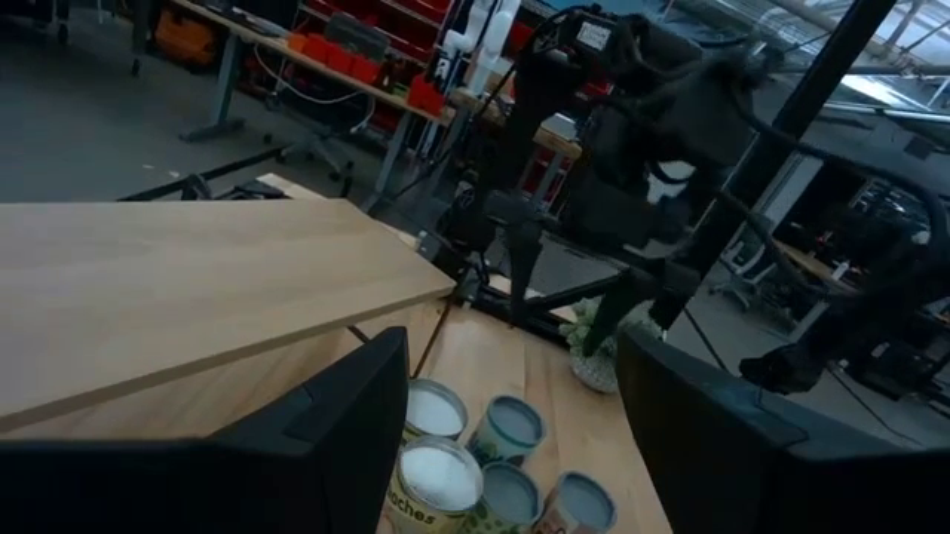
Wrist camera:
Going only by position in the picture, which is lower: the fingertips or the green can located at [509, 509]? The green can located at [509, 509]
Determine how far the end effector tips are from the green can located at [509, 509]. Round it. Around 0.36 m
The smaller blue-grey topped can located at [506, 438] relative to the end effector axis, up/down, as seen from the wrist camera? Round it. Down 0.25 m
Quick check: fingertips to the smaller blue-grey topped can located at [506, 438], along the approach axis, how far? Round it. Around 0.28 m
